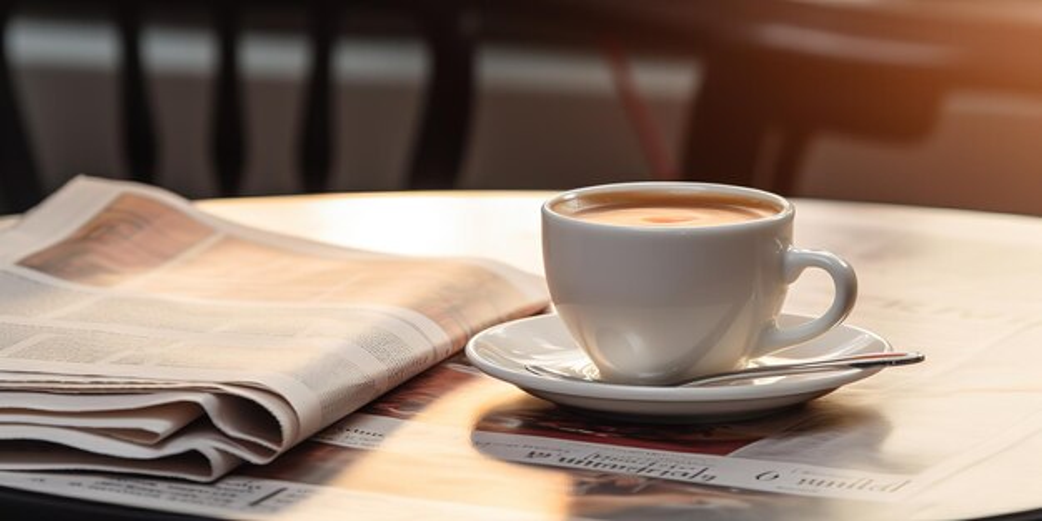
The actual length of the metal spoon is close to 0.14 meters.
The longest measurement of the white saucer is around 0.14 meters.
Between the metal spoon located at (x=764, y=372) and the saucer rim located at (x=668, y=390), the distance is 0.05 meters.
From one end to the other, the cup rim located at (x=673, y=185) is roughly 0.09 meters.
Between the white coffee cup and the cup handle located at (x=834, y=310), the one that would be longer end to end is the white coffee cup.
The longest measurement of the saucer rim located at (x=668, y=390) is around 0.14 meters.
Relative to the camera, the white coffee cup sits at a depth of 0.87 meters.
